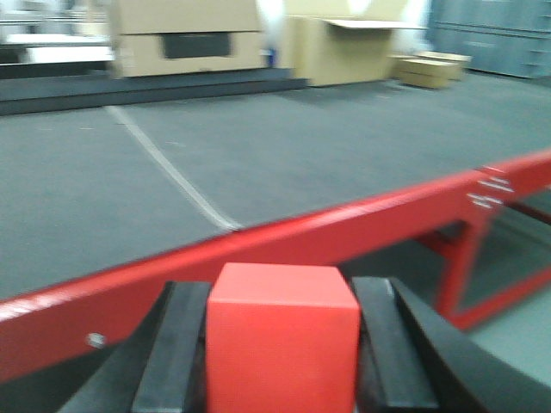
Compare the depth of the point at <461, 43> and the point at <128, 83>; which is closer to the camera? the point at <128, 83>
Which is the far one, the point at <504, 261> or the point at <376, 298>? the point at <504, 261>
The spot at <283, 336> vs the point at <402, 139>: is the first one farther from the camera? no
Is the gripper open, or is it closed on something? closed on a red block
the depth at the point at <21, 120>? about 1.132m
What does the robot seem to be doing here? handling a red block
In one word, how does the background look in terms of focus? blurry
